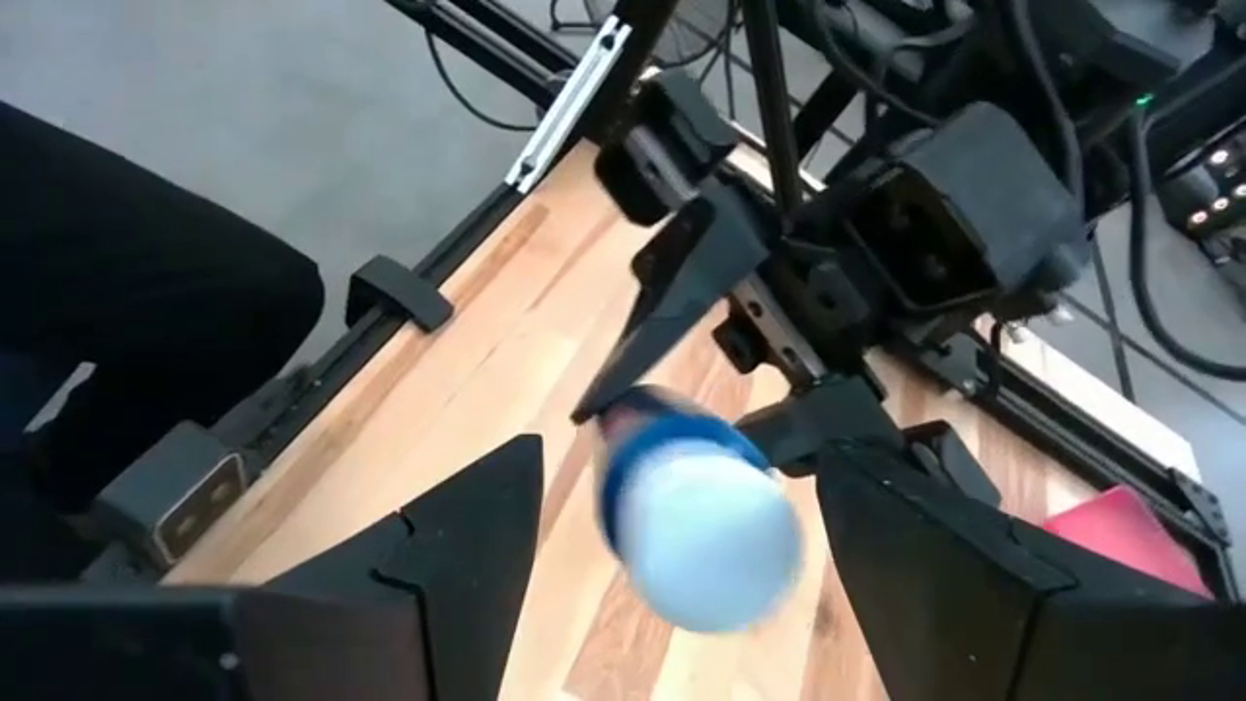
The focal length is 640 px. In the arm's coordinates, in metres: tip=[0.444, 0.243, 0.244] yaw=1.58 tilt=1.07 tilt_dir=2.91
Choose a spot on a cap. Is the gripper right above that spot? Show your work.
Cap: pixel (680, 511)
Where the gripper would land: (683, 460)
Error right in the picture ~ -0.006 m
Error up in the picture ~ -0.014 m
Picture right, in the arm's axes = (cos(yaw), sin(yaw)) = (cos(1.58), sin(1.58)) = (-0.009, 1.000)
Picture up, in the arm's axes = (-sin(yaw), cos(yaw)) = (-1.000, -0.009)
Move = error right * picture right + error up * picture up = -0.006 * (-0.009, 1.000) + (-0.014) * (-1.000, -0.009) = (0.014, -0.006) m
Target = tip + move = (0.444, 0.243) + (0.014, -0.006) = (0.458, 0.237) m
Length of the move = sqrt(0.014**2 + (-0.006)**2) = 0.015 m
Lined up (within 0.02 m)? 0.015 < 0.02, so yes
